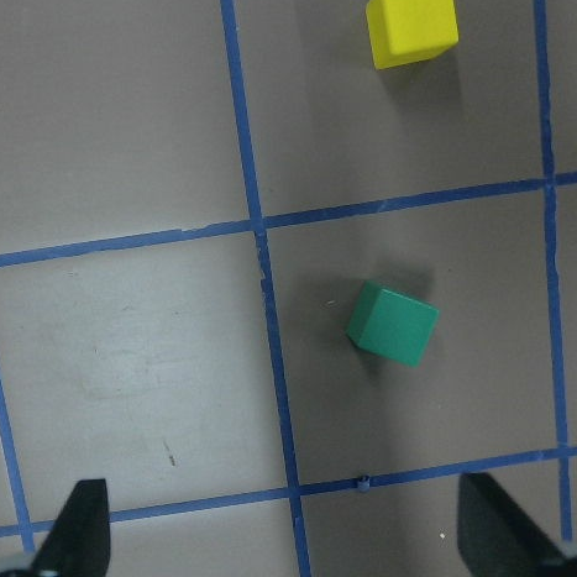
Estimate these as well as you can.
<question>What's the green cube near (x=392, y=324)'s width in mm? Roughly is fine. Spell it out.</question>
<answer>Sixty-one millimetres.</answer>
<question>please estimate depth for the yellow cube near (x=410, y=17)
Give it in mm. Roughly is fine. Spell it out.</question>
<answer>Four hundred seven millimetres.</answer>
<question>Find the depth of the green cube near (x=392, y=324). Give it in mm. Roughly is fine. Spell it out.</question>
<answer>Four hundred forty-two millimetres.</answer>
